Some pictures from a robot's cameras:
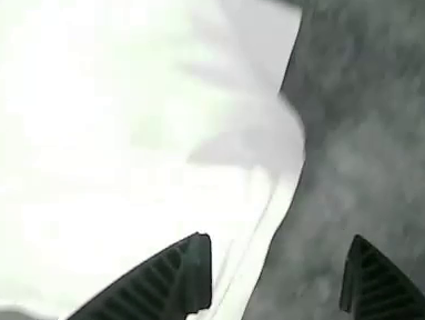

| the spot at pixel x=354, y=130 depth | 185 mm |
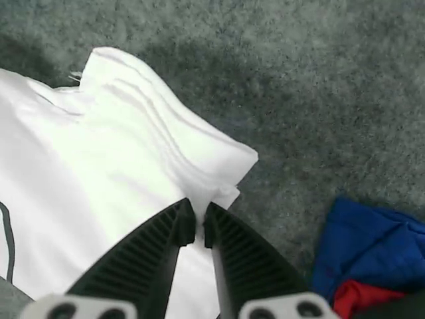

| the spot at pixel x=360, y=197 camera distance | 226 mm |
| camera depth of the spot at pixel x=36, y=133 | 175 mm |
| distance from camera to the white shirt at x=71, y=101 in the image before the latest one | 187 mm |
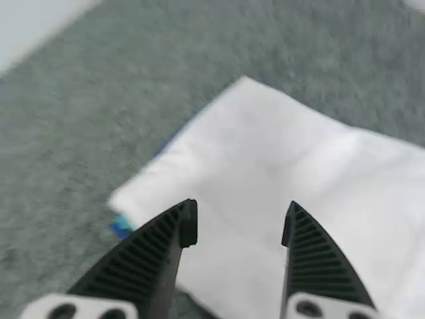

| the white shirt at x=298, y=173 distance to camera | 259 mm |
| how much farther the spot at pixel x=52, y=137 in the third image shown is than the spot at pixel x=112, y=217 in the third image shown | 45 mm |
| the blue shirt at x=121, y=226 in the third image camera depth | 261 mm |
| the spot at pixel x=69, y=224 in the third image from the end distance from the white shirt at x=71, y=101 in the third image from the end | 50 mm |
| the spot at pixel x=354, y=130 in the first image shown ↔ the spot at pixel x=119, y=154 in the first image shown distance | 89 mm |
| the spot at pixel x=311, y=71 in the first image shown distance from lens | 179 mm |
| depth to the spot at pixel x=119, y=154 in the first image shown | 193 mm |
